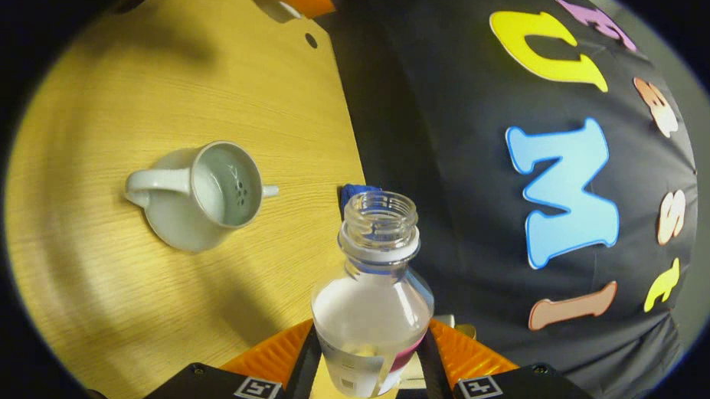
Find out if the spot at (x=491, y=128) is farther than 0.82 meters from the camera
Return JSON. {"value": false}
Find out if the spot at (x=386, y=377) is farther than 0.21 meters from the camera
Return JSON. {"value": false}
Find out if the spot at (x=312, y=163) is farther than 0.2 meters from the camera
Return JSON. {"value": true}
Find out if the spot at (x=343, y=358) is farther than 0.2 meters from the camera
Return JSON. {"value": false}
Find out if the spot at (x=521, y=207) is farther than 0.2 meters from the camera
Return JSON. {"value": true}
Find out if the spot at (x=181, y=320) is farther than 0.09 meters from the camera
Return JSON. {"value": true}
